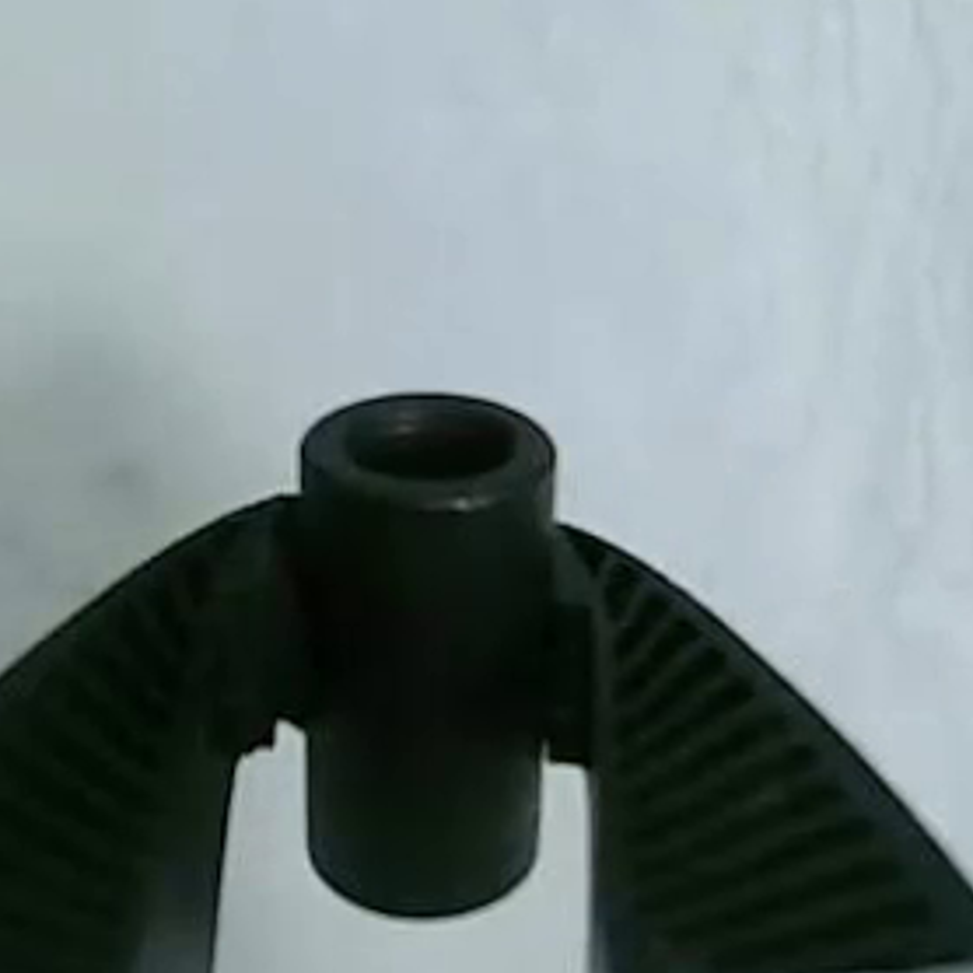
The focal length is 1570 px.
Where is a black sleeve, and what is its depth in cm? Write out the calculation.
Position in the image: (425, 698)
Edge pixels: (430, 396), (452, 914)
Size in the image = √((452 - 430)² + (914 - 396)²) = 518 px
Physical size ≈ 4.3 cm
Distance from the camera = focal length · physical size / size in the image = 1570 · 4.3 / 518 = 13.0 cm
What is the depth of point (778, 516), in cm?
18.3
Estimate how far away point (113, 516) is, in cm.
18.2
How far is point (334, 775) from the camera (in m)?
0.130
